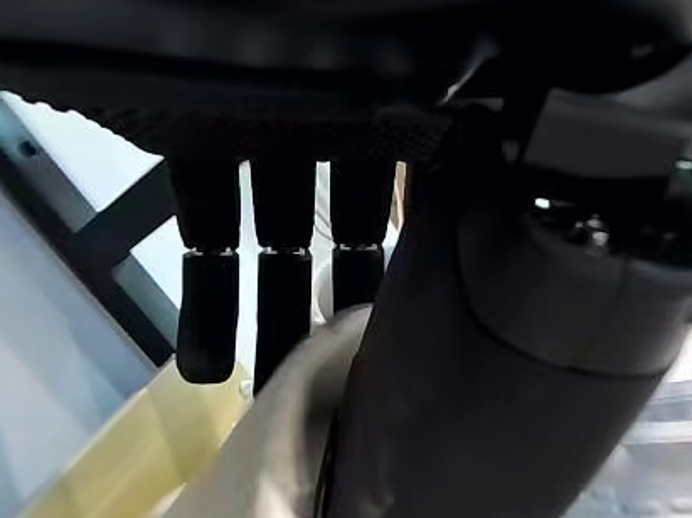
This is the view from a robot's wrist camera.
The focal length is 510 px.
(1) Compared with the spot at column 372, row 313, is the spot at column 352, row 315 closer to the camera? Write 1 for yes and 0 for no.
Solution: 0
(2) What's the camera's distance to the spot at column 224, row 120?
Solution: Around 7.5 cm.
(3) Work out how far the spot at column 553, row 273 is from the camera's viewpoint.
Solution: Around 5.7 cm.
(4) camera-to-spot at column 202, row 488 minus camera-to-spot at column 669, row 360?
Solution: Around 2.8 cm.
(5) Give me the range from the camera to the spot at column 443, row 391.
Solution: Around 7.1 cm.
